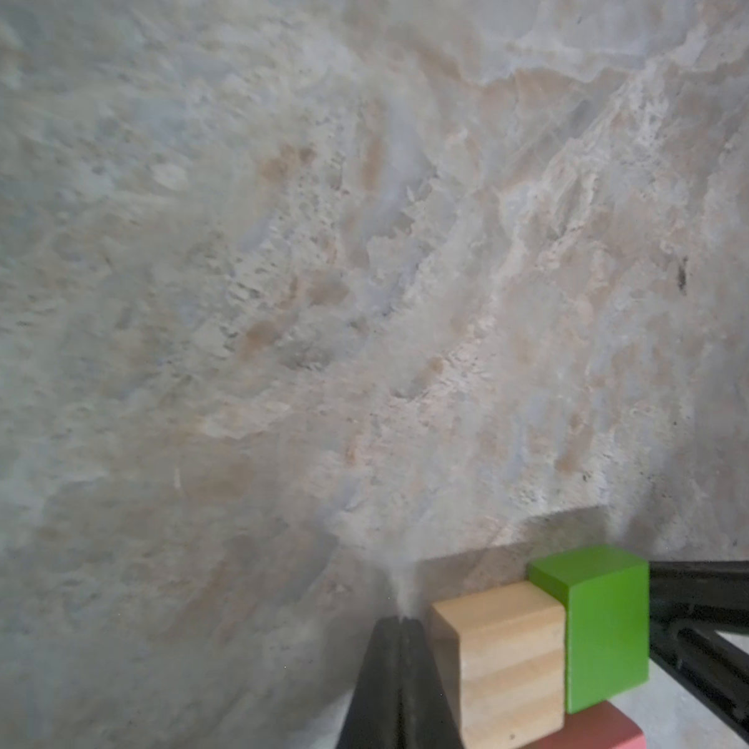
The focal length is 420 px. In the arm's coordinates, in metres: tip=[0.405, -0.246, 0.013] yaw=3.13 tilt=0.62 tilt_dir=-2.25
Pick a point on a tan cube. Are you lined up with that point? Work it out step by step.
Tan cube: pixel (501, 654)
Going straight down, the gripper lands at: (380, 631)
Error right in the image ≈ 0.024 m
Error up in the image ≈ -0.004 m
Image right, in the arm's axes = (cos(yaw), sin(yaw)) = (cos(3.13), sin(3.13)) = (-1.000, 0.012)
Image up, in the arm's axes = (-sin(yaw), cos(yaw)) = (-0.012, -1.000)
Move = error right × image right + error up × image up = 0.024 × (-1.000, 0.012) + (-0.004) × (-0.012, -1.000) = (-0.024, 0.004) m
Goal = tip + move = (0.405, -0.246) + (-0.024, 0.004) = (0.381, -0.242) m
Length of the move = √((-0.024)² + 0.004²) = 0.024 m
Lined up (within 0.02 m)? 0.024 ≥ 0.02, so no
